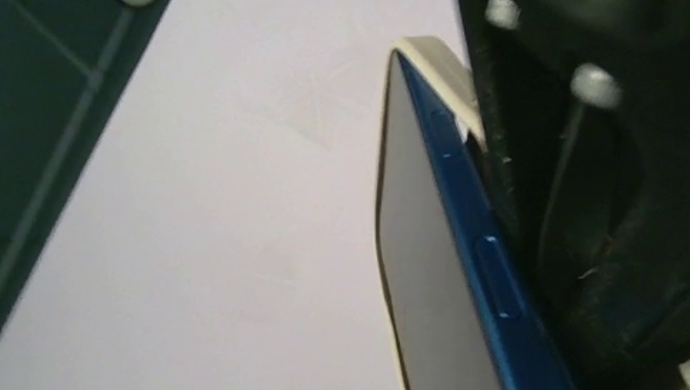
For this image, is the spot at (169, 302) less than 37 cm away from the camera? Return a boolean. false
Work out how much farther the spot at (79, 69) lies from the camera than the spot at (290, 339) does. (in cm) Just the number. 167
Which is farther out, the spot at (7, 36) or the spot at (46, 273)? spot at (7, 36)
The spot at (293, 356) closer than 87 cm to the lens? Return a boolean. true
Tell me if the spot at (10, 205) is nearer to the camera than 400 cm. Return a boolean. true
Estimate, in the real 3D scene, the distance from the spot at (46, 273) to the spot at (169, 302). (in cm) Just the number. 20
